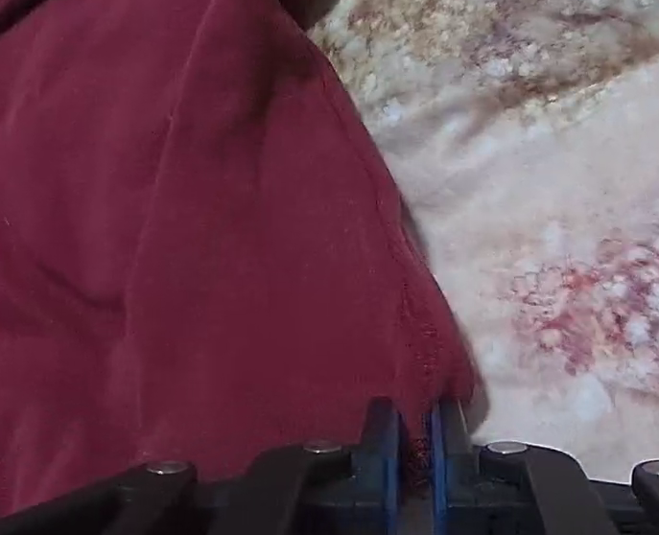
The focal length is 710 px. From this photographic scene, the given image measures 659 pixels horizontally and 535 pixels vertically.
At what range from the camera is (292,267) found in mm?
196

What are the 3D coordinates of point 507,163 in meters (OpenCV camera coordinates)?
(0.060, -0.035, 0.237)

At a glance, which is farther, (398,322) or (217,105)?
(217,105)

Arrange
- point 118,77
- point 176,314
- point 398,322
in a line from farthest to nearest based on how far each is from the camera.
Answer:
point 118,77 → point 176,314 → point 398,322

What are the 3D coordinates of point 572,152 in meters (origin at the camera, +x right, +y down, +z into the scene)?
(0.081, -0.039, 0.229)

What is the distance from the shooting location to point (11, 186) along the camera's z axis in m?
0.34

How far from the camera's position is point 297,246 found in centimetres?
19.9

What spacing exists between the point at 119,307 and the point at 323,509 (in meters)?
0.19

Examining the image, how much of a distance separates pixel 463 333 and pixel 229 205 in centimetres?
7.8

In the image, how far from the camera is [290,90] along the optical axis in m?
0.24

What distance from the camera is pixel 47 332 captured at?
28.5cm

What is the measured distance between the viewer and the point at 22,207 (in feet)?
1.07

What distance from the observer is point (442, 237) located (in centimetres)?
23.4

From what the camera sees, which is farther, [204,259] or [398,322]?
[204,259]

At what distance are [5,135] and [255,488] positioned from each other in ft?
1.09

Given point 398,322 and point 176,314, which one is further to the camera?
point 176,314

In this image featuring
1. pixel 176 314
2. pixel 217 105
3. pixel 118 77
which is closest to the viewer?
pixel 176 314

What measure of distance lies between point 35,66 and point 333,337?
0.925 feet

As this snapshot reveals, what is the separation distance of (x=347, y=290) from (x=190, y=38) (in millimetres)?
173

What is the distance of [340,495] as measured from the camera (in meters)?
0.10

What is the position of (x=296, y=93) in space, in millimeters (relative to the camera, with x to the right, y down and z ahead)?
(-12, -59, 240)

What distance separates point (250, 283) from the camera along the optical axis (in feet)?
0.65

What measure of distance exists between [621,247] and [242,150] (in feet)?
0.39
